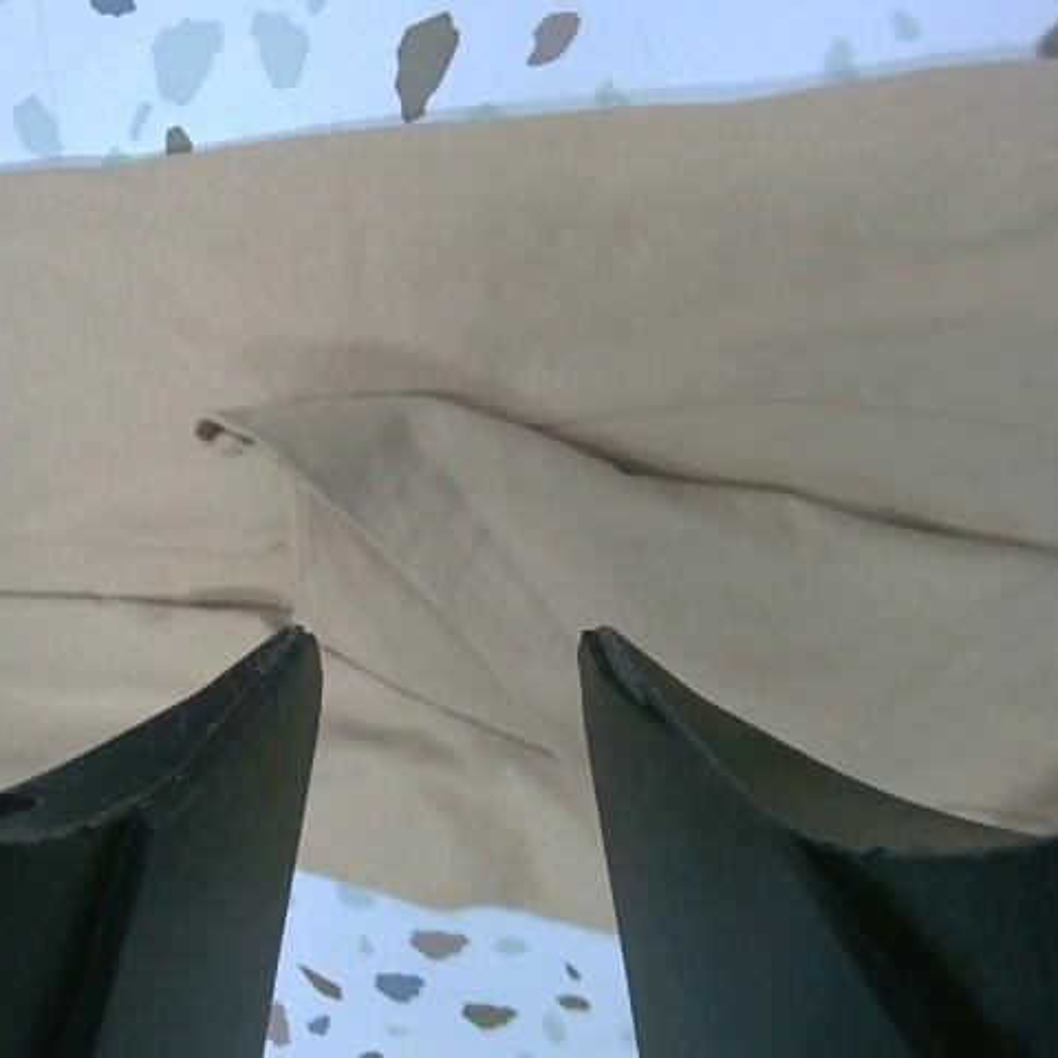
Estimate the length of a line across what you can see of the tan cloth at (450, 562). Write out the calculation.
Physical size ≈ 22.8 cm
Opposite edges: (405, 128), (486, 902)
Size in the image = sqrt((486 - 405)^2 + (902 - 128)^2) = 778 px
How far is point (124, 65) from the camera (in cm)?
23.4
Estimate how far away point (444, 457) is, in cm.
23.8
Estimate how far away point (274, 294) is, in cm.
23.9
